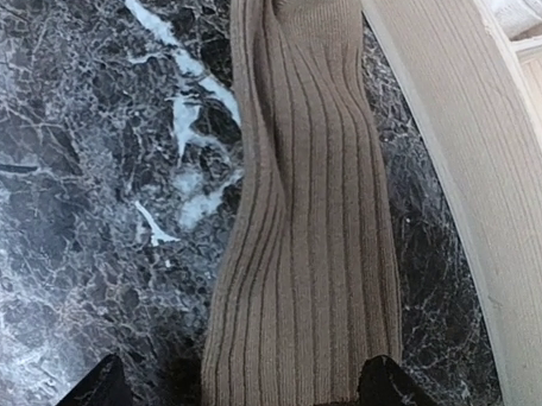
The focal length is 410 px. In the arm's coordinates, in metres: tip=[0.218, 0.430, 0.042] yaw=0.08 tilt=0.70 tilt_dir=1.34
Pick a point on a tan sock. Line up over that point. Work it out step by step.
Tan sock: at (307, 303)
Where the gripper would land: (228, 356)
Gap right in the picture ≈ 0.026 m
Gap up in the picture ≈ 0.016 m
Picture right, in the arm's axes = (cos(yaw), sin(yaw)) = (cos(0.08), sin(0.08)) = (0.997, 0.080)
Picture up, in the arm's axes = (-sin(yaw), cos(yaw)) = (-0.080, 0.997)
Move = gap right · picture right + gap up · picture up = 0.026 · (0.997, 0.080) + 0.016 · (-0.080, 0.997) = (0.025, 0.018) m
New position = tip + move = (0.218, 0.430) + (0.025, 0.018) = (0.243, 0.448) m
Distance to move = √(0.025² + 0.018²) = 0.031 m
Lined up to begin with (within 0.02 m)? 0.031 ≥ 0.02, so no
